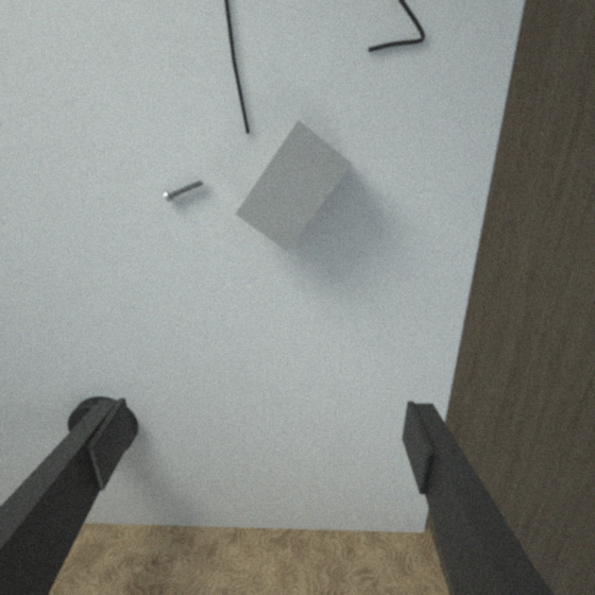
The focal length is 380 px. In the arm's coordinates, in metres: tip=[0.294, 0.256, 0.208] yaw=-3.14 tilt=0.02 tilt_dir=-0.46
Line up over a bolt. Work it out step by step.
Bolt: at (182, 190)
Spot straight below the gripper: (296, 222)
Gap right in the picture ≈ -0.122 m
Gap up in the picture ≈ 0.021 m
Picture right, in the arm's axes = (cos(yaw), sin(yaw)) = (cos(-3.14), sin(-3.14)) = (-1.000, -0.002)
Picture up, in the arm's axes = (-sin(yaw), cos(yaw)) = (0.002, -1.000)
Move = gap right × picture right + gap up × picture up = -0.122 × (-1.000, -0.002) + 0.021 × (0.002, -1.000) = (0.122, -0.021) m
Target = tip + move = (0.294, 0.256) + (0.122, -0.021) = (0.416, 0.235) m
Distance to move = √(0.122² + (-0.021)²) = 0.124 m
Lined up before the move (within 0.02 m)? 0.124 ≥ 0.02, so no
